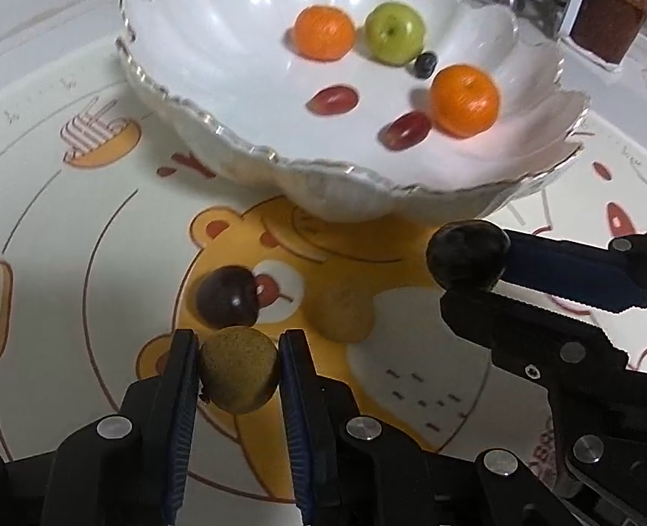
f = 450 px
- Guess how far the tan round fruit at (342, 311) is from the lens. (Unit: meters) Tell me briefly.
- Somewhere near 0.188 m.
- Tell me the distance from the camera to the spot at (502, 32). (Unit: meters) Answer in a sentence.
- The camera is 0.297 m from the spot at (502, 32).
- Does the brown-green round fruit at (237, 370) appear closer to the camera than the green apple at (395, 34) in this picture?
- Yes.
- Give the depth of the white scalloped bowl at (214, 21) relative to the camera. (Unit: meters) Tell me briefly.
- Roughly 0.285 m from the viewpoint.
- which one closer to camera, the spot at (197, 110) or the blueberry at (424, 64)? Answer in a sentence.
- The spot at (197, 110) is nearer the lens.
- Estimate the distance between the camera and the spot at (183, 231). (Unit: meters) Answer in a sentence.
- It's 0.212 m away.
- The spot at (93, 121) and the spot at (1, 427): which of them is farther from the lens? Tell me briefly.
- The spot at (93, 121), by depth.
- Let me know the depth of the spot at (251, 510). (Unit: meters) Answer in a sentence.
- It's 0.147 m away.
